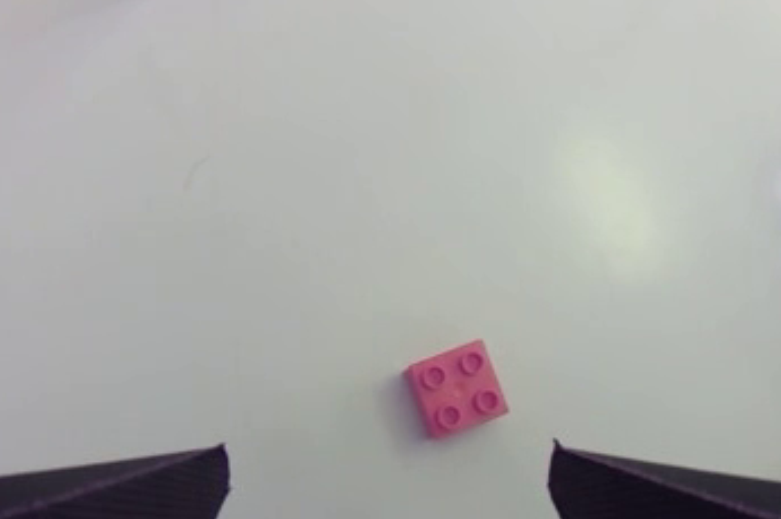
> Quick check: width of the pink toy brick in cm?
about 3.3cm
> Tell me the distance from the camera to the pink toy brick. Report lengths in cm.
about 19.7cm
